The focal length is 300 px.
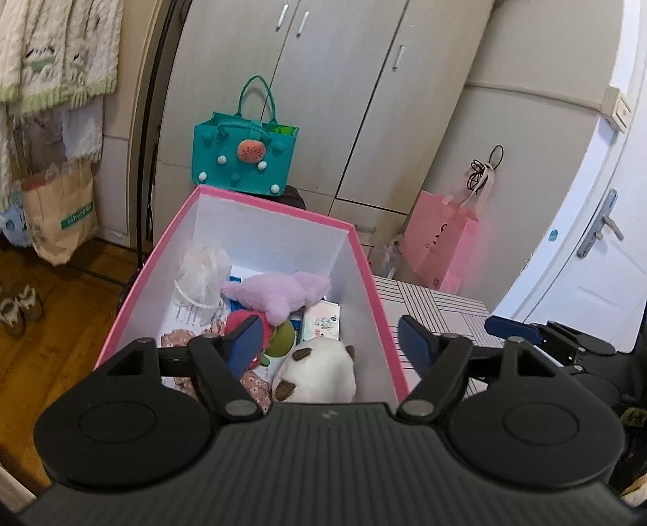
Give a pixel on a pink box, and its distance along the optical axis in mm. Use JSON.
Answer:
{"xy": [375, 302], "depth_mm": 278}

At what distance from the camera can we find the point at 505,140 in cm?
78.4

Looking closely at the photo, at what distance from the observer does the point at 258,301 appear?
0.897 feet

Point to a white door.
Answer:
(599, 243)

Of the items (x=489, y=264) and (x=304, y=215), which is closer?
(x=304, y=215)

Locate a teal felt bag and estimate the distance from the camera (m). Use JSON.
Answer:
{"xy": [243, 158], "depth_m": 0.793}

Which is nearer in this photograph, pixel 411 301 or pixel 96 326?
pixel 411 301

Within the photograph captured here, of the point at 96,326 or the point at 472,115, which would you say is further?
the point at 472,115

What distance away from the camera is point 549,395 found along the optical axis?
0.165 ft

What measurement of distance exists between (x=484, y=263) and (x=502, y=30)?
925mm

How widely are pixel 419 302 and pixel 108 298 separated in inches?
44.61

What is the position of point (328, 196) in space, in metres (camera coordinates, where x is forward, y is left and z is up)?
(1.164, -0.007, 0.207)

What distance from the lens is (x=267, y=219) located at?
1.205ft

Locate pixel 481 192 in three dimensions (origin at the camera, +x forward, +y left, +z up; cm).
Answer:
(83.6, -47.5, 17.7)

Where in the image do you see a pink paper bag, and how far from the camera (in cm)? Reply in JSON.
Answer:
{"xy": [441, 243], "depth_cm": 90.1}

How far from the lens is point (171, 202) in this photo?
103.2 cm

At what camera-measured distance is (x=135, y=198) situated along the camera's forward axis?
1.11 metres

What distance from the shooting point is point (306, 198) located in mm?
1148

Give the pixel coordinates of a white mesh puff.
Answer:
[202,269]

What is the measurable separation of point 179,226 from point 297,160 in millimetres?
826

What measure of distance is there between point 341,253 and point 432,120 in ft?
3.03

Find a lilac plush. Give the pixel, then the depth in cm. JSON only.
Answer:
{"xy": [279, 293], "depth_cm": 27.6}

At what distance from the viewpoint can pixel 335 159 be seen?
107.9cm
